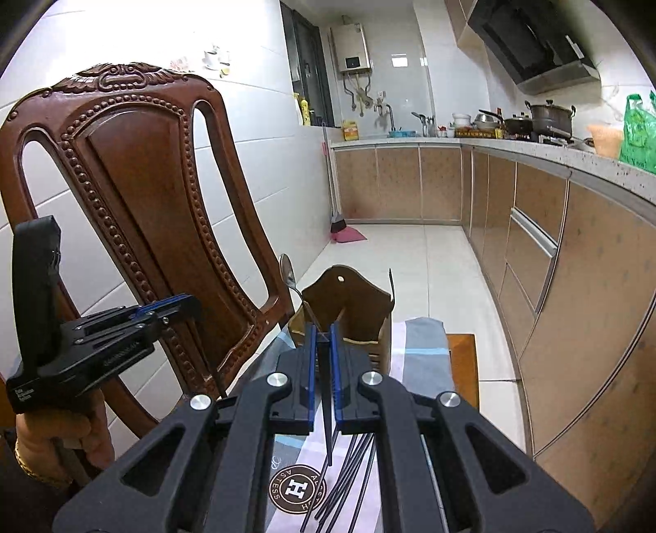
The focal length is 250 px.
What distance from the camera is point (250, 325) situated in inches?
16.88

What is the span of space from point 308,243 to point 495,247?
1.160 m

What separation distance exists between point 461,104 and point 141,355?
2482mm

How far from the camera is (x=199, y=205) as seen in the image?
353mm

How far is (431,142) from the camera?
5.809 ft

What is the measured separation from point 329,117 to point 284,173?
1.407 m

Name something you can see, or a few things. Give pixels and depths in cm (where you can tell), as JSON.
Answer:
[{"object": "spoon", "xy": [287, 271], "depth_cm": 40.6}, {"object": "fork", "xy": [392, 283]}, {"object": "brown wooden utensil holder", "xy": [349, 299], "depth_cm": 37.1}, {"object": "grey-and-white cloth", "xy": [418, 349], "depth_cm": 42.2}, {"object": "black chopstick", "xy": [326, 410]}]

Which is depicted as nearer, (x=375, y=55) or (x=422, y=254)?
(x=422, y=254)

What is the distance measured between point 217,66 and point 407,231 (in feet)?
6.108

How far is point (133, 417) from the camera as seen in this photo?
197 millimetres

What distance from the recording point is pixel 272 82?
1128 mm

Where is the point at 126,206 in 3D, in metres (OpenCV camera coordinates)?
(-0.252, -0.076, 0.241)

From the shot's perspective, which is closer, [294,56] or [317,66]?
[294,56]

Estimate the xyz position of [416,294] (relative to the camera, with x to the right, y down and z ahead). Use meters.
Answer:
(0.490, 0.153, 1.284)

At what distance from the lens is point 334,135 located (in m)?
2.172

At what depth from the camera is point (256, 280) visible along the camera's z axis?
1162mm

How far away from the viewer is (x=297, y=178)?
1.501 metres

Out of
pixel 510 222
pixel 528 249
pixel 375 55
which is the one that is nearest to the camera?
pixel 528 249
